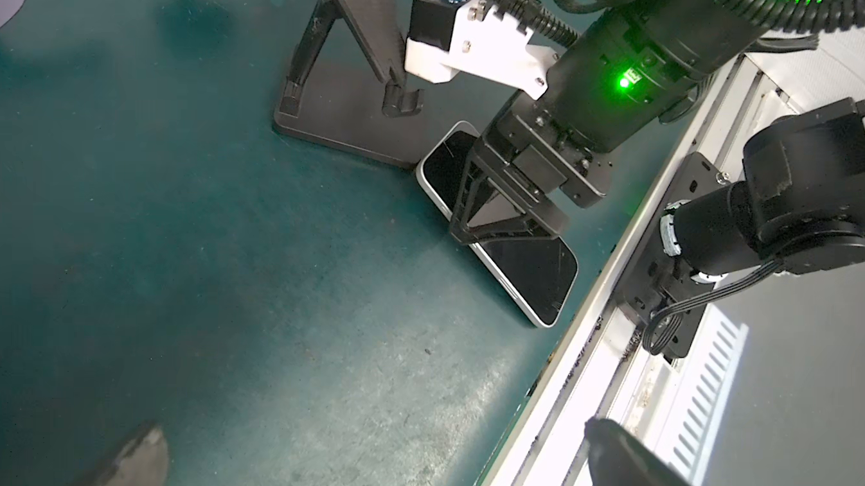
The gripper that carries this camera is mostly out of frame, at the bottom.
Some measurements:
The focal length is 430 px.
Query: Which way should you move, and how far in each direction, so you point directly at the black folding phone stand @ (353, 98) (mm)? Tell me briefly.
Result: It needs 13 mm to the left and 2 mm up.
Query: Along the gripper's pointing direction, how far is the fingertip plane from the black folding phone stand @ (353, 98) (mm)? Tell me briefly.
Result: 279 mm in the pointing direction.
